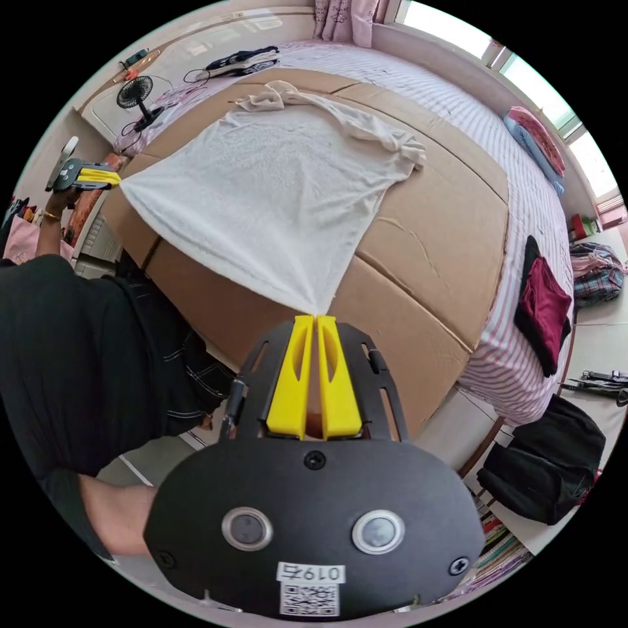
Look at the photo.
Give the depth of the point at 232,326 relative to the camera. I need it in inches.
11.6 inches

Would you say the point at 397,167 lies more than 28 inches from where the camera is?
No

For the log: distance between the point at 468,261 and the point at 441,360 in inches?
8.4 inches

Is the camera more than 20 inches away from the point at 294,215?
No

